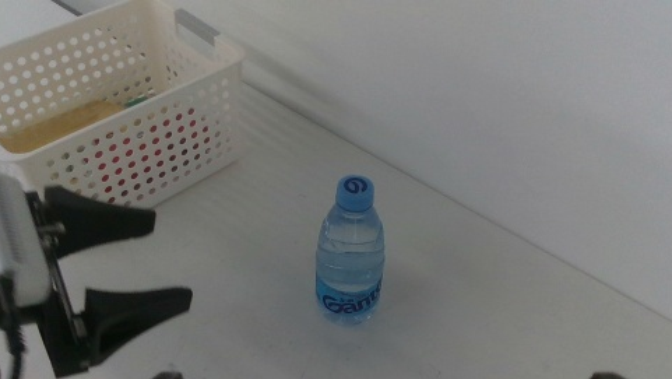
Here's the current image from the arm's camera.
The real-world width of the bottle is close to 6.2 cm.
